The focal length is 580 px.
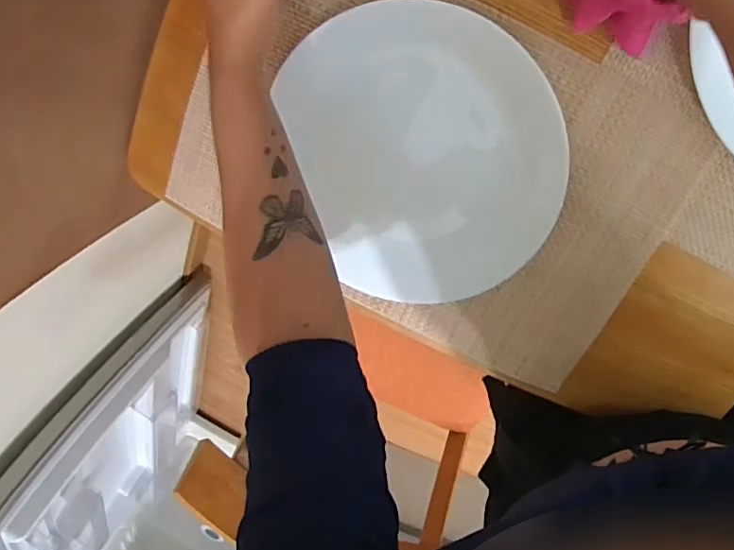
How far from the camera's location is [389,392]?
1.037 meters

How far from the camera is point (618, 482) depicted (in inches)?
10.71

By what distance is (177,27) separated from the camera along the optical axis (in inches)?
19.71

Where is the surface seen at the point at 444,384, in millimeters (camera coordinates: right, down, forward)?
(130, 192, 1000)

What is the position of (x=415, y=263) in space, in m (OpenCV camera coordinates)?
(0.044, -0.011, 0.521)

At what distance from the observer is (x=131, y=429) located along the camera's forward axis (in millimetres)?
1313

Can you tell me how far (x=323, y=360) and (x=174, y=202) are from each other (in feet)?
0.954

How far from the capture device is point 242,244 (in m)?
0.374

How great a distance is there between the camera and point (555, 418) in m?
0.567

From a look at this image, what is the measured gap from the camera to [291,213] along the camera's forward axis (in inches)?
15.32

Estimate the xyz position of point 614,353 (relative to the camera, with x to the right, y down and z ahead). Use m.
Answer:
(0.227, 0.078, 0.509)

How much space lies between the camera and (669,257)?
456 millimetres

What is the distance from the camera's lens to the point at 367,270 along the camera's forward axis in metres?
0.538
